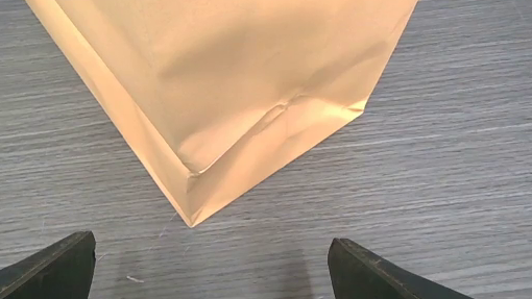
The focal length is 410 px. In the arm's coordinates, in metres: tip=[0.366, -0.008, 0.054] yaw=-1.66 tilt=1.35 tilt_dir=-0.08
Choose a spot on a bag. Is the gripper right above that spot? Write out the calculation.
Bag: at (225, 59)
Where the gripper would land: (213, 280)
Error right in the picture ≈ 0.008 m
Error up in the picture ≈ 0.034 m
Picture right, in the arm's axes = (cos(yaw), sin(yaw)) = (cos(-1.66), sin(-1.66)) = (-0.089, -0.996)
Picture up, in the arm's axes = (-sin(yaw), cos(yaw)) = (0.996, -0.089)
Move = error right * picture right + error up * picture up = 0.008 * (-0.089, -0.996) + 0.034 * (0.996, -0.089) = (0.033, -0.011) m
Goal = tip + move = (0.366, -0.008) + (0.033, -0.011) = (0.399, -0.019) m
Length of the move = sqrt(0.033^2 + (-0.011)^2) = 0.035 m
Lined up (within 0.02 m)? 0.035 >= 0.02, so no
